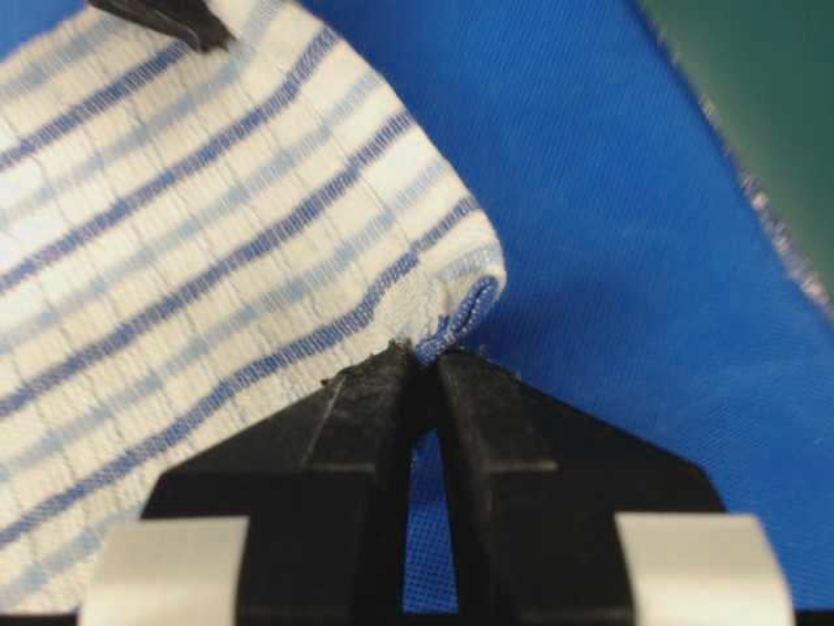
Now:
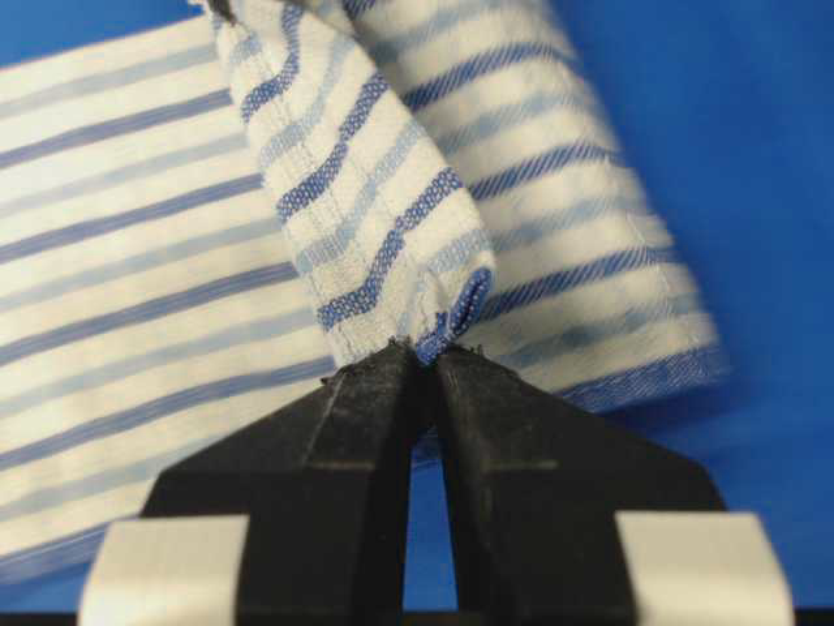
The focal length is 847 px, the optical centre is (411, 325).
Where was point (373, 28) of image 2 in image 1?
out of view
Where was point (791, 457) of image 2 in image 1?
out of view
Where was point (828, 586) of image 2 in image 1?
out of view
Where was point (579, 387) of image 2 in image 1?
out of view
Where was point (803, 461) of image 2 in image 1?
out of view
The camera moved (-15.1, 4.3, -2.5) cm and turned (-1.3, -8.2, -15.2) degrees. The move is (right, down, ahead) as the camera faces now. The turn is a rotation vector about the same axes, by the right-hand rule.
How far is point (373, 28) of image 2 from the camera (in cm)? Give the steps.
In image 1: out of view, so can't triangulate
Estimated depth ≈ 20.3 cm
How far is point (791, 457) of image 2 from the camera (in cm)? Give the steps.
In image 1: out of view, so can't triangulate
Estimated depth ≈ 20.6 cm
